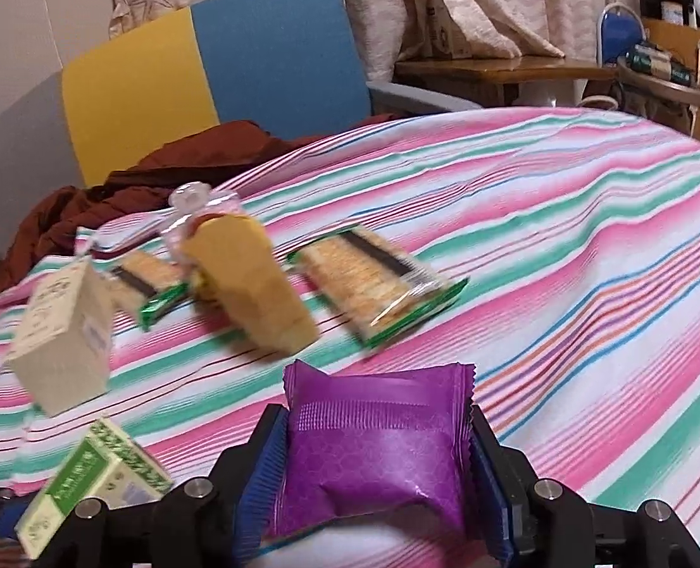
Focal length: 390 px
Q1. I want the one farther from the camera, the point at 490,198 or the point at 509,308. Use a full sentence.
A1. Of the point at 490,198 and the point at 509,308, the one with the larger depth is the point at 490,198.

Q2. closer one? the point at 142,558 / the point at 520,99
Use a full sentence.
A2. Looking at the point at 142,558 and the point at 520,99, what sits nearer the lens is the point at 142,558.

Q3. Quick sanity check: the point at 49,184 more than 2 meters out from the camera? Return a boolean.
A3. False

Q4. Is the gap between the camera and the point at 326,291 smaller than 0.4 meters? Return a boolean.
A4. True

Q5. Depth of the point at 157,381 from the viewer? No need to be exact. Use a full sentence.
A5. Looking through the camera, the point at 157,381 is about 0.19 meters away.

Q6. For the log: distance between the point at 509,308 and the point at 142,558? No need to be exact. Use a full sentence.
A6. A string stretched from the point at 509,308 to the point at 142,558 would measure 0.19 meters.

